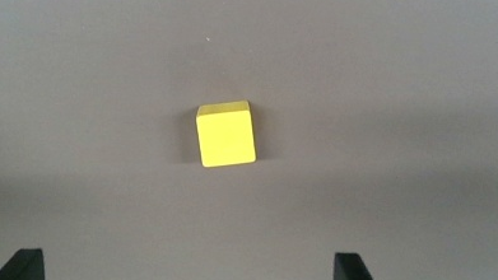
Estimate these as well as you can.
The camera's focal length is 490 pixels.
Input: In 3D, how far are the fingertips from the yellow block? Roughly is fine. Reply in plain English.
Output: The Euclidean distance from the gripper fingertips to the yellow block is 28 centimeters.
